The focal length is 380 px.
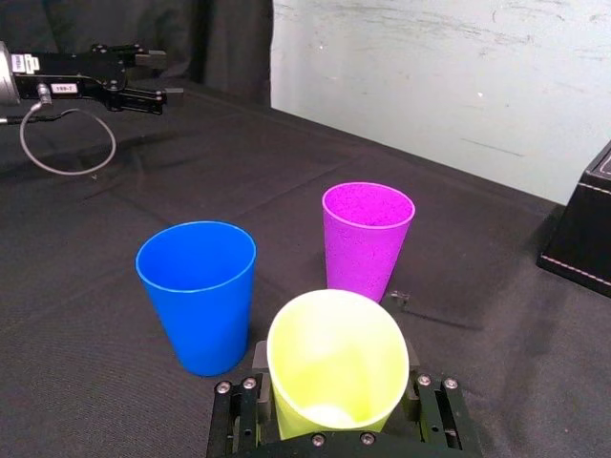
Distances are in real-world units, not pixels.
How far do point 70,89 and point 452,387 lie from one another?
0.421 metres

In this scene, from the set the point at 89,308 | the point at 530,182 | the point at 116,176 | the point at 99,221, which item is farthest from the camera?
the point at 530,182

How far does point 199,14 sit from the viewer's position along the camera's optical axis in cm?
81.4

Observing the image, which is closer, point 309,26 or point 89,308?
point 89,308

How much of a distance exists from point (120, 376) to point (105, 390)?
0.037 feet

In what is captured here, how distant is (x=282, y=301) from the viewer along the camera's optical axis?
0.962 feet

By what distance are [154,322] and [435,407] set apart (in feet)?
0.664

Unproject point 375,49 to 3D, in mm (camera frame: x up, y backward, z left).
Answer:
(397, -797, -141)

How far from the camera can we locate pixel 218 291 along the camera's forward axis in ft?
0.605

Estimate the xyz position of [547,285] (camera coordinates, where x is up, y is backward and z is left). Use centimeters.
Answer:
(-4.4, -32.1, -20.5)

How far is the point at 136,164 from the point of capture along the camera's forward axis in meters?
0.479

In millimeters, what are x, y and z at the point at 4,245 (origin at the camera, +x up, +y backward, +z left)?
(-10, -333, 273)

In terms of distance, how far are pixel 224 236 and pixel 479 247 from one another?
25.4cm

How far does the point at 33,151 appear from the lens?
0.498 meters

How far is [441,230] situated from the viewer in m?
0.386

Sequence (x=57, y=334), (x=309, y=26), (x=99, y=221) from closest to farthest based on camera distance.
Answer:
(x=57, y=334)
(x=99, y=221)
(x=309, y=26)

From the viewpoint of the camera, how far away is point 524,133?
0.659 meters

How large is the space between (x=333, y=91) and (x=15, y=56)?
2.227 ft

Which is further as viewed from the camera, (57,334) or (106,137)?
(106,137)

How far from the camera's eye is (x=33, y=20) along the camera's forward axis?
69.8 cm

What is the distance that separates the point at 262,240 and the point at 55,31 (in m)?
0.702

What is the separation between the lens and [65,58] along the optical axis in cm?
37.3

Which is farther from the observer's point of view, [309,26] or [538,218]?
[309,26]
